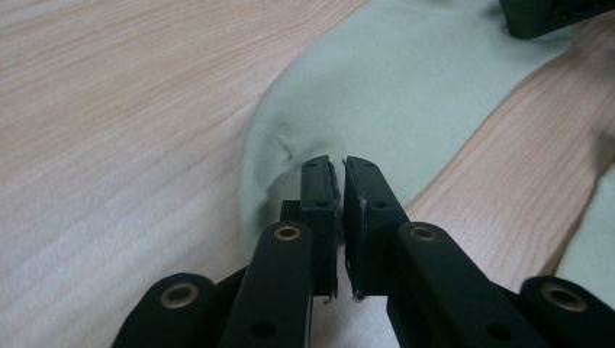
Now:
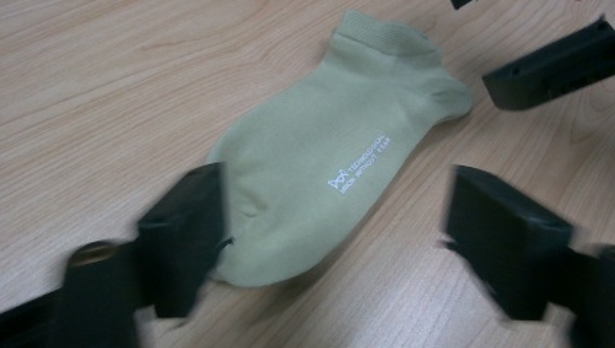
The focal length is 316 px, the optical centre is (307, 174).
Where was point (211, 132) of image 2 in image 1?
[174, 78]
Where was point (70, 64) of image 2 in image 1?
out of view
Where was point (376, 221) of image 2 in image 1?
hidden
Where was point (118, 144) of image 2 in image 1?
[43, 89]
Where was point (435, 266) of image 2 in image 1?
hidden
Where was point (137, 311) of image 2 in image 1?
on the gripper
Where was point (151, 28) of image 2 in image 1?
out of view
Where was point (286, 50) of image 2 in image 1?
out of view
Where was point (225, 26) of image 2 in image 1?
out of view
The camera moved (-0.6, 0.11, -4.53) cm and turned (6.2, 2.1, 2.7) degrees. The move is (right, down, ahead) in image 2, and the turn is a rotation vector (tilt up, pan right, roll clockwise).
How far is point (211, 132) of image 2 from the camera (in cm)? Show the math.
Match in image 1: (174, 78)
Lens distortion: small
Corrected for the turn = (174, 78) rotated by (-6.2, -2.1, -2.7) degrees = (160, 120)
Disparity in x = 160 - 211 = -51 px
Pixels from centre = 160 - 307 = -147 px
Depth = (focal length · move right - pixels from centre · move ahead) / disparity = (316 · (-0.6) - (-147) · (-4.53)) / (-51) = (-189.6 - 665.91) / (-51) = -855.51 / (-51) = 16.8 cm
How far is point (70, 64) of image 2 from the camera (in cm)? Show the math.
Match in image 1: out of view, so can't triangulate
Depth by eye ≈ 17.6 cm
